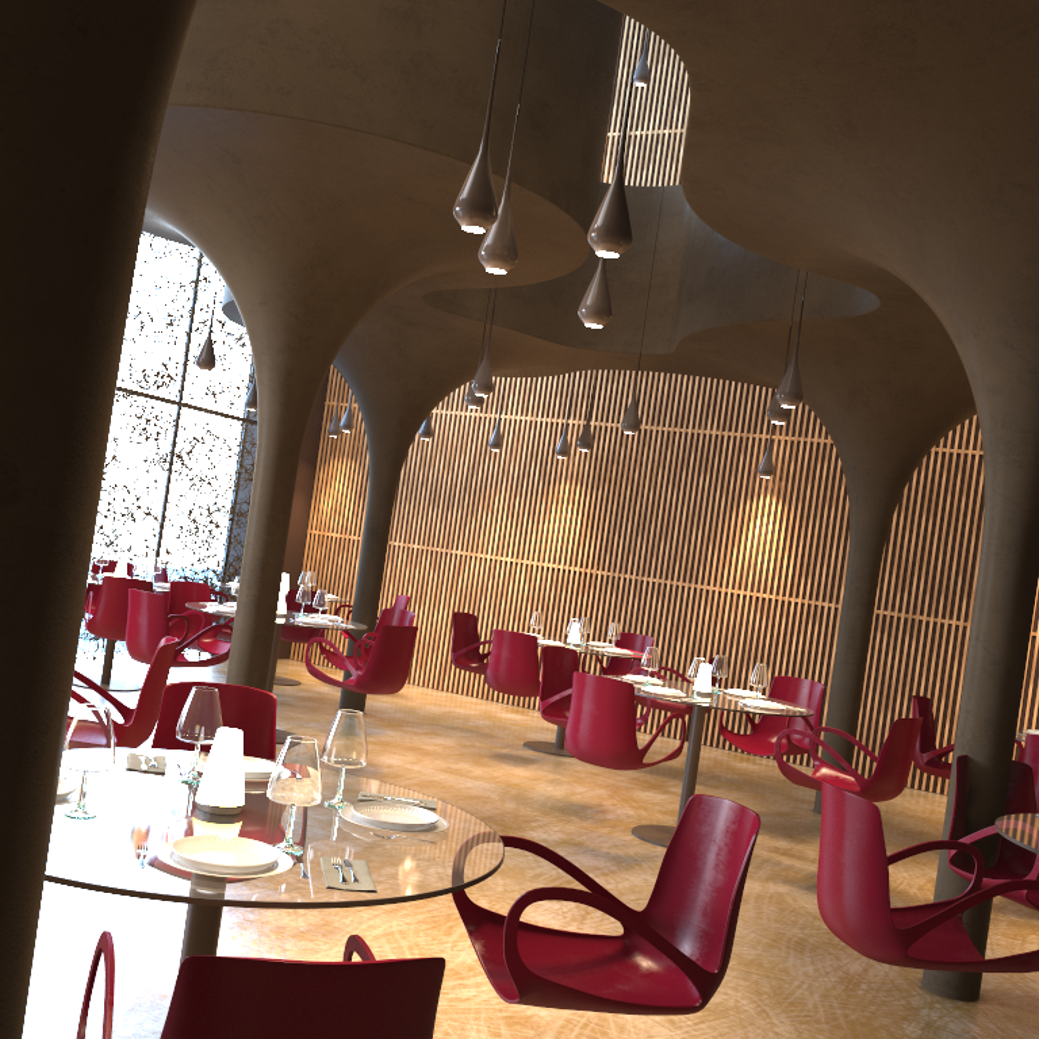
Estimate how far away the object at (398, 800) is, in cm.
389.9
